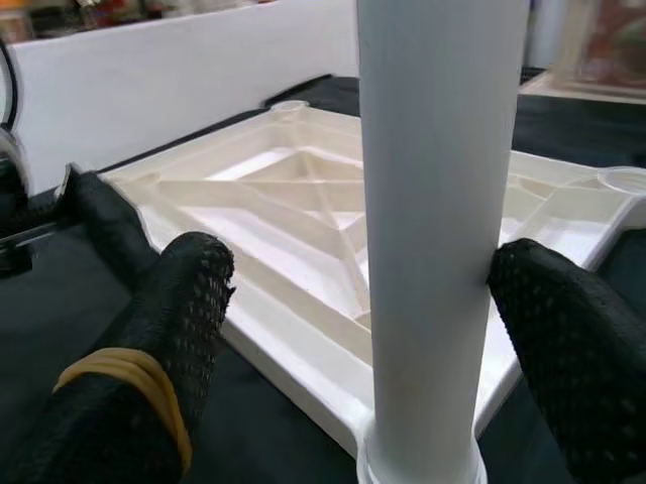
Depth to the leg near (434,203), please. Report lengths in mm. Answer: approximately 86 mm
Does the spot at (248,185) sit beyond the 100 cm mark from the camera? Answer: no
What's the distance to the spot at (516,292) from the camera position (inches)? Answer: approximately 3.3 in
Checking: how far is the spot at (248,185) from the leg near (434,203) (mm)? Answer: approximately 385 mm
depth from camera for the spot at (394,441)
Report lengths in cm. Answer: approximately 12.5 cm
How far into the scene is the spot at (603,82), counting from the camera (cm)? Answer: approximately 69.5 cm
